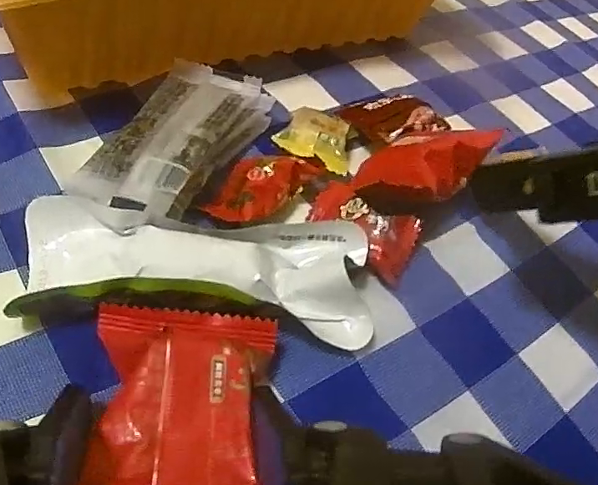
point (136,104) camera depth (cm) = 26.8
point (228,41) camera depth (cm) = 28.3
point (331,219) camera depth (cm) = 22.3
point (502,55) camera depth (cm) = 36.3
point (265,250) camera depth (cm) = 19.6
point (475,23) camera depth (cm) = 38.5
